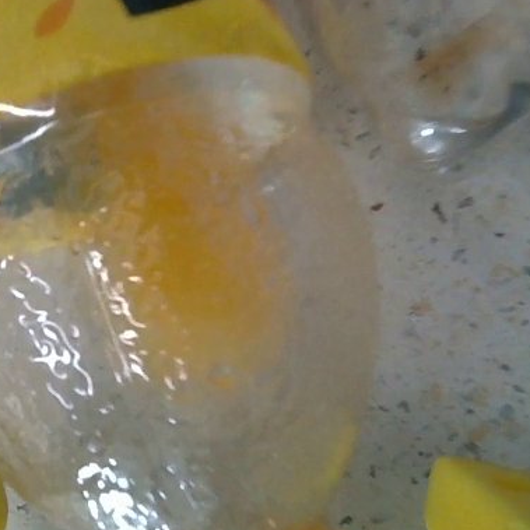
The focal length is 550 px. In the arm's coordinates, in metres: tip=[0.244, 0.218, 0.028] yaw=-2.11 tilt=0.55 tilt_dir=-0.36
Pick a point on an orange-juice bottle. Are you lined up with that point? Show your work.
Orange-juice bottle: pixel (148, 361)
Spot straight below the gripper: (214, 485)
Offset right in the image ≈ -0.003 m
Offset up in the image ≈ 0.024 m
Image right, in the arm's axes = (cos(yaw), sin(yaw)) = (cos(-2.11), sin(-2.11)) = (-0.513, -0.858)
Image up, in the arm's axes = (-sin(yaw), cos(yaw)) = (0.858, -0.513)
Move = offset right × image right + offset up × image up = -0.003 × (-0.513, -0.858) + 0.024 × (0.858, -0.513) = (0.022, -0.010) m
New position = tip + move = (0.244, 0.218) + (0.022, -0.010) = (0.266, 0.208) m
Distance to move = √(0.022² + (-0.010)²) = 0.024 m
Lined up (within 0.02 m)? 0.024 ≥ 0.02, so no
